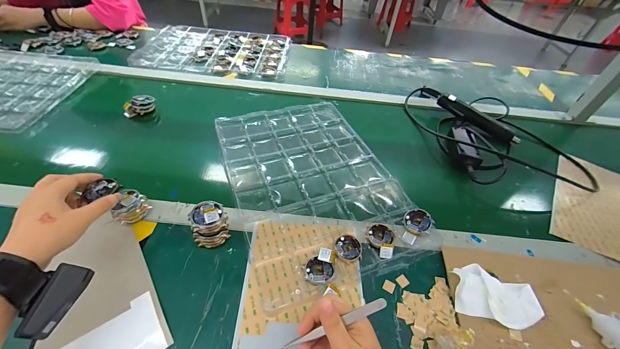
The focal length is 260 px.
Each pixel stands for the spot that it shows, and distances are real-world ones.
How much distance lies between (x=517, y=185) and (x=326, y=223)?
435 mm

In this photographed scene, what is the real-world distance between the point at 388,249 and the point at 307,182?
0.20m

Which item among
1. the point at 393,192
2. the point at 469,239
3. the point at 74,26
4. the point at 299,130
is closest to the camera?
the point at 469,239

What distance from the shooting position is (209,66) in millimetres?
786

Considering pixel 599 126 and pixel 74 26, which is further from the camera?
pixel 74 26

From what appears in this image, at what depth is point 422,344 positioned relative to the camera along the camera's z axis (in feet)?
1.12

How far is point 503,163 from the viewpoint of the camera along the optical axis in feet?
1.72

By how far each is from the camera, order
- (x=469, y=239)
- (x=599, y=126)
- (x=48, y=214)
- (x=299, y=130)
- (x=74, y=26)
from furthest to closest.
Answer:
(x=74, y=26) → (x=599, y=126) → (x=299, y=130) → (x=469, y=239) → (x=48, y=214)

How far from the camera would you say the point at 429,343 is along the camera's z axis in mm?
340

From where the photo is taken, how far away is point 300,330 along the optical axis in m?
0.29

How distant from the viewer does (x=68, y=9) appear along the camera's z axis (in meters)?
0.85

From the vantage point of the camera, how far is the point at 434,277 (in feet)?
1.32

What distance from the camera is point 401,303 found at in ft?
1.22

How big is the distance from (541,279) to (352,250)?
0.30m

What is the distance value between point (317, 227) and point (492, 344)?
277 millimetres

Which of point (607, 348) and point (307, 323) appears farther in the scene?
point (607, 348)

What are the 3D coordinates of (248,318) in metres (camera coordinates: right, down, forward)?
(-0.080, 0.188, 0.346)

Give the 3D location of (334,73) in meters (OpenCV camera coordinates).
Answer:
(0.076, -0.318, 0.833)

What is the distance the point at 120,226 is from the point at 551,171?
0.90 meters

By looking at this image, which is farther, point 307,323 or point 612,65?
point 612,65

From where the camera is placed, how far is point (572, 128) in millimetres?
812

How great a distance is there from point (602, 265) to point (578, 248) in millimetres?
36

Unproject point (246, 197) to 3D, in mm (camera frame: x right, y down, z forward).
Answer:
(-116, 41, 479)
